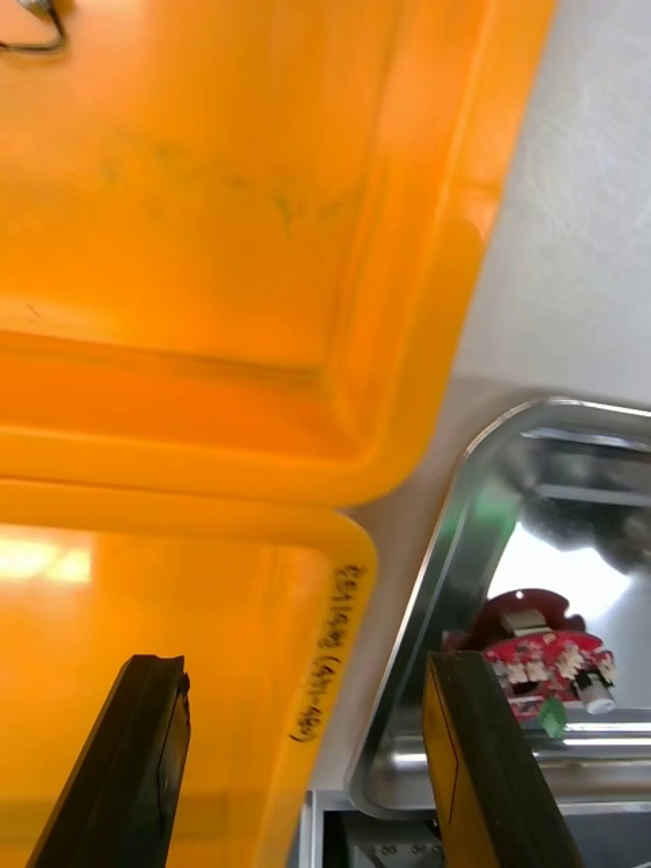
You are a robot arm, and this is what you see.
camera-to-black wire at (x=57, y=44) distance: 15.7 cm.
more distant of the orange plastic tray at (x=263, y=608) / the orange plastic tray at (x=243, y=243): The orange plastic tray at (x=263, y=608).
